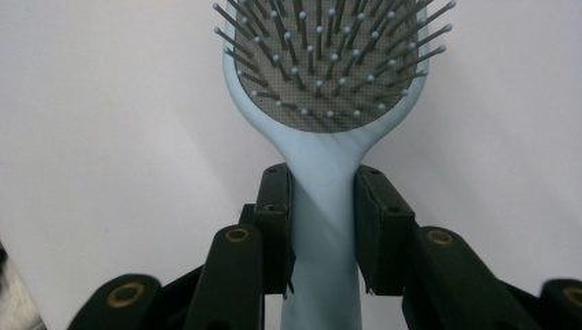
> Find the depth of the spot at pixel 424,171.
Approximately 17.2 centimeters
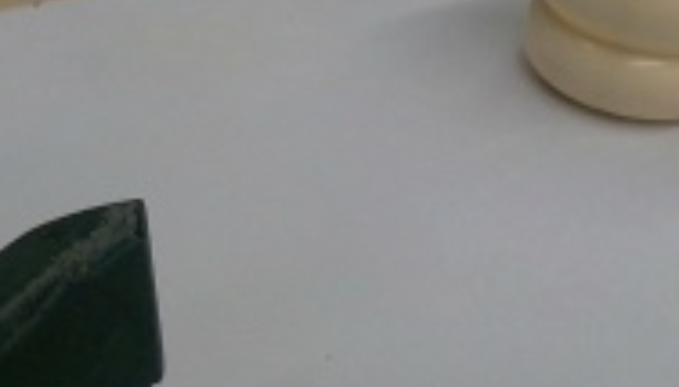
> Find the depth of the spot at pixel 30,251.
Approximately 7.8 centimeters
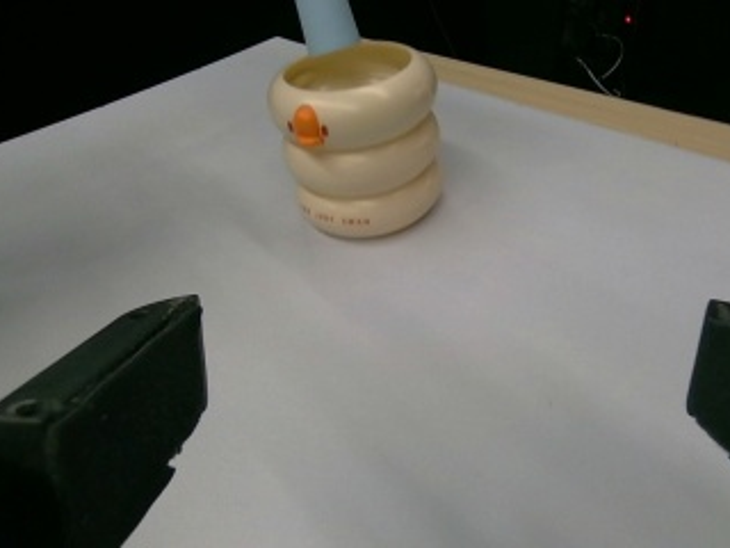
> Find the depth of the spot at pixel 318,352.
Approximately 26.6 centimeters
